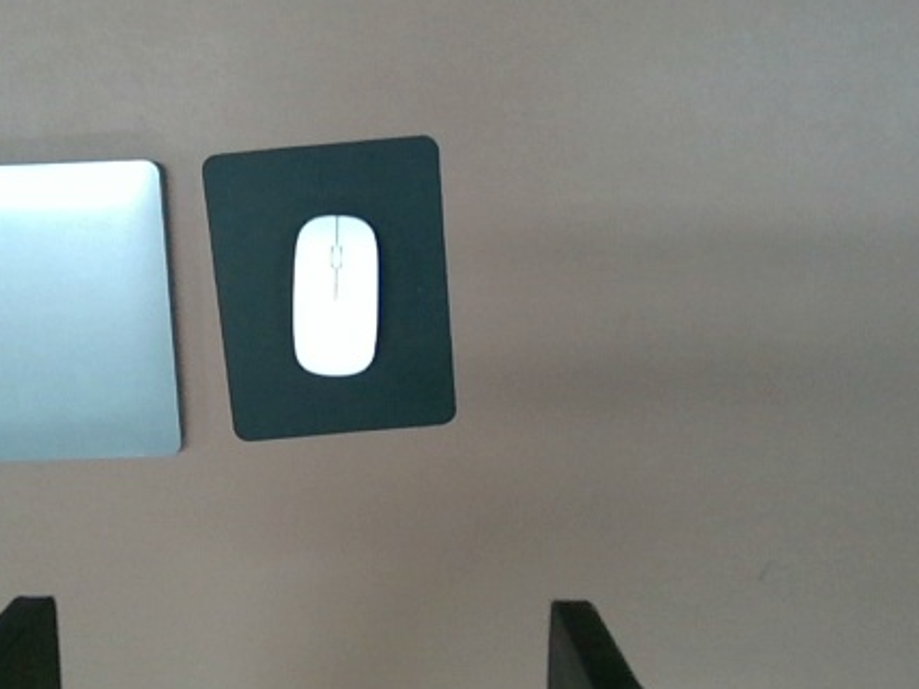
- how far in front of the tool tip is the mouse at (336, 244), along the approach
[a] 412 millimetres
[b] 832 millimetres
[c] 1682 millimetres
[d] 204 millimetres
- a
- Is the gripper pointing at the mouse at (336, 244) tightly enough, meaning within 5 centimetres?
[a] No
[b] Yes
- a
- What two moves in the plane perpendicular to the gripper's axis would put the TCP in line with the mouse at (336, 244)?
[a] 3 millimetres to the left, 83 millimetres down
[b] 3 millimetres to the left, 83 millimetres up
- b
